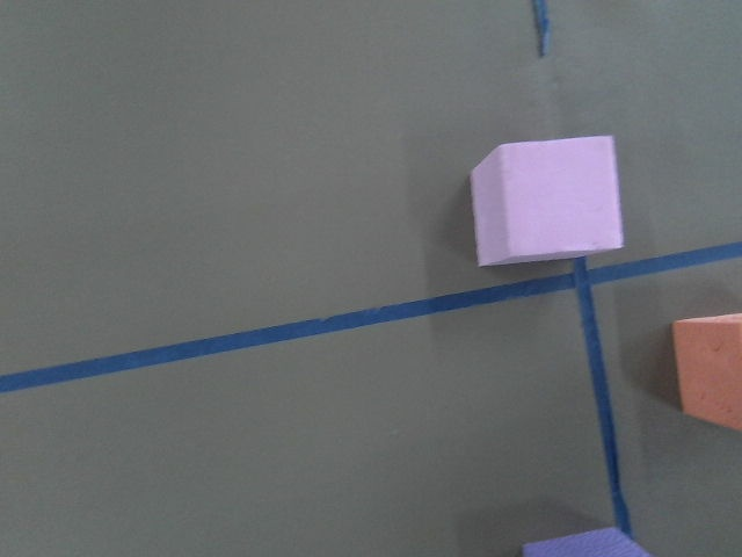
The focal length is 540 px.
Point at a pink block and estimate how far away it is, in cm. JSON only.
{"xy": [547, 203], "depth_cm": 28.5}
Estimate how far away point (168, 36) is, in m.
0.333
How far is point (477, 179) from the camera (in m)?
0.333
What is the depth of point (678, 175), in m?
0.355
